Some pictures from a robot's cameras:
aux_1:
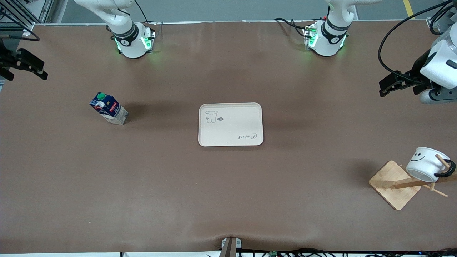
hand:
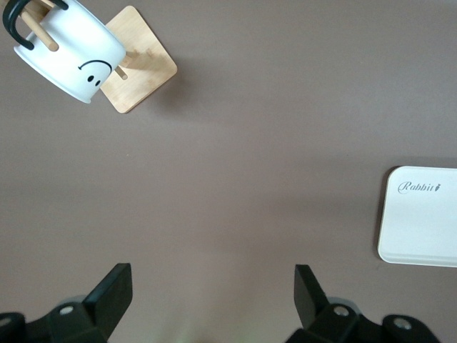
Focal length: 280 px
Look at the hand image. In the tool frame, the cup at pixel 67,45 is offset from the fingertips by seventeen centimetres left, nineteen centimetres up and sixteen centimetres forward.
